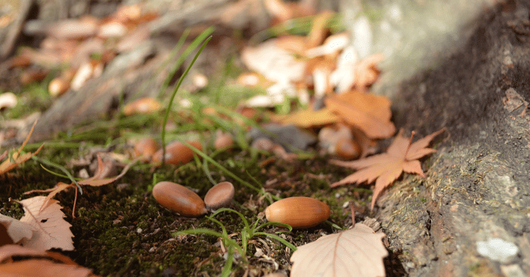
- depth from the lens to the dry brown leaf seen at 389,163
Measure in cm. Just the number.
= 13.8
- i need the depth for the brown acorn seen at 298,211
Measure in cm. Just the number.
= 11.6
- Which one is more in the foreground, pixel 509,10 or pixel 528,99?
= pixel 528,99
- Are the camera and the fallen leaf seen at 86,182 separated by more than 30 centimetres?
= no
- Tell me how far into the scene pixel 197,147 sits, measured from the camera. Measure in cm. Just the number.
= 16.1
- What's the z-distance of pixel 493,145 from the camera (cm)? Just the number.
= 11.5
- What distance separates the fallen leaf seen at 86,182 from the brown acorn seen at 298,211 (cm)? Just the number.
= 7.6
